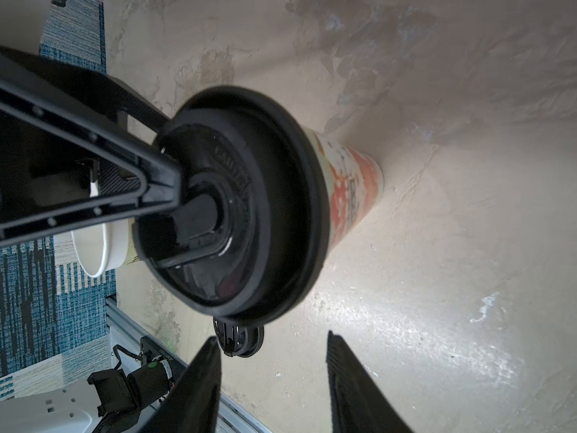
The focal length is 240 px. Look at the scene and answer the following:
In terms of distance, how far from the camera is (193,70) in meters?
0.365

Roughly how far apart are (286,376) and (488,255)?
0.827 ft

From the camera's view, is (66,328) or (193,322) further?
(66,328)

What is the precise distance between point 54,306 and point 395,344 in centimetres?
75.2

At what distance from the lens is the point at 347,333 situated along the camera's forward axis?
26.1cm

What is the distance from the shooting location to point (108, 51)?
52.5 centimetres

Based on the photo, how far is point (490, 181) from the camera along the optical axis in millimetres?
189

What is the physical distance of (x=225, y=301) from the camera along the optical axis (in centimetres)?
8.2

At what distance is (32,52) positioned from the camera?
0.359 ft

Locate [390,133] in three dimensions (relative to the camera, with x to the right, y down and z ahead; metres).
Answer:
(0.090, -0.069, 0.223)

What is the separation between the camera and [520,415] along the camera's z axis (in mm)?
192

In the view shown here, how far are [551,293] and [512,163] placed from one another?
0.086 m

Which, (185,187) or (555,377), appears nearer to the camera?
(185,187)

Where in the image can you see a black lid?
(269, 169)

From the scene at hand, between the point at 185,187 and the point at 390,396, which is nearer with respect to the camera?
the point at 185,187

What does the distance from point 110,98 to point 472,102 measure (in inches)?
9.69

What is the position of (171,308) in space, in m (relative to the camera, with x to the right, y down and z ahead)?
(-0.227, 0.165, 0.456)

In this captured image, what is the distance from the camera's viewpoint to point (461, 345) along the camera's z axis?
0.208 m
